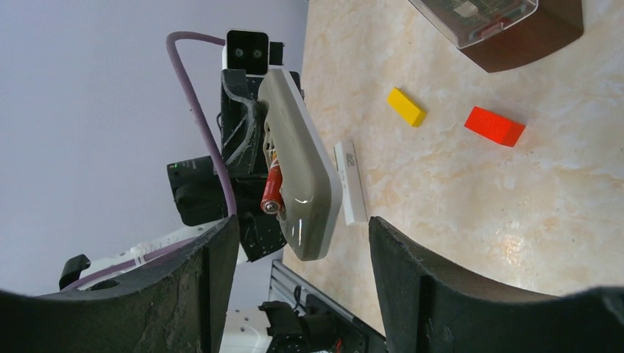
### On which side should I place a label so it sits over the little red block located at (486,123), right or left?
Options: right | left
right

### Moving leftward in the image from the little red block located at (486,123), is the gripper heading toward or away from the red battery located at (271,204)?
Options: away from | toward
toward

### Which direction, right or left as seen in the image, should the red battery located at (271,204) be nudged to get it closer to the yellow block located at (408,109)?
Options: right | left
right

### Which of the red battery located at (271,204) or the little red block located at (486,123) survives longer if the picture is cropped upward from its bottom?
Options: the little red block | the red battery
the little red block

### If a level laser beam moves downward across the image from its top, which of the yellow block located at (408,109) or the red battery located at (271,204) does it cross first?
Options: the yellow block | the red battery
the yellow block

